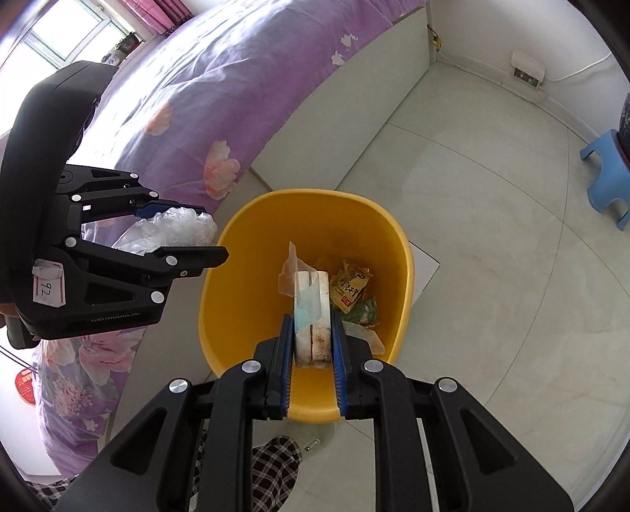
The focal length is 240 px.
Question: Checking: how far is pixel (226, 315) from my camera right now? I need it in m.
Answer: 0.28 m or so.

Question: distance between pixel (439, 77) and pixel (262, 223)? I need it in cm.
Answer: It's about 96 cm.

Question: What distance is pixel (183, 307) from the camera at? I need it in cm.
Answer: Pixel (183, 307) sits about 42 cm away.

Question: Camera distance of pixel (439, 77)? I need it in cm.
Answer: It's roughly 67 cm from the lens.

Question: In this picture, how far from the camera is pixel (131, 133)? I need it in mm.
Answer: That's 232 mm.

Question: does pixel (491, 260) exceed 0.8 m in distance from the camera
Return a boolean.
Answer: False

